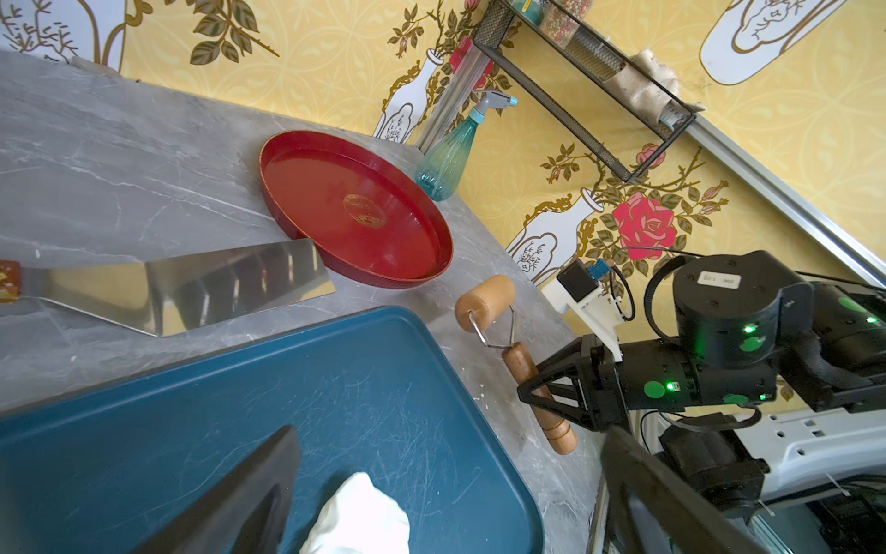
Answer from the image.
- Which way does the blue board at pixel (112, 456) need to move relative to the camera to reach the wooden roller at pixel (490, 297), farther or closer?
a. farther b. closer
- a. farther
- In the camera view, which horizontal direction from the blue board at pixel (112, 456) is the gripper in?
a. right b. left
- a. right
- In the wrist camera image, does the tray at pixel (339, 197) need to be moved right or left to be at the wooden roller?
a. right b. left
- a. right
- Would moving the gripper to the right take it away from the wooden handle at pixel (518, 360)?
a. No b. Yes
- a. No
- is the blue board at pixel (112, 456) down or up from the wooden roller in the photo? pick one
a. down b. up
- a. down
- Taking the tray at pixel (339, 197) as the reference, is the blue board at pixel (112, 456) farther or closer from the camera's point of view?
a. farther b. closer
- b. closer
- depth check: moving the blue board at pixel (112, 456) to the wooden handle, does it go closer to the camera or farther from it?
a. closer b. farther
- b. farther
